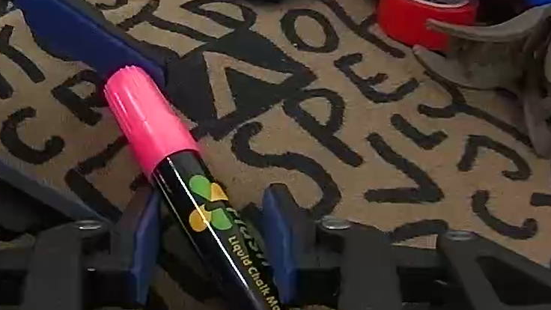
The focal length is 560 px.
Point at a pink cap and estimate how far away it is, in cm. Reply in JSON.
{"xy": [152, 129], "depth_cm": 15.5}
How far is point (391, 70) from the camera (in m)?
0.207
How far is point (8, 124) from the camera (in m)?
0.177
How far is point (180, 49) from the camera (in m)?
0.212
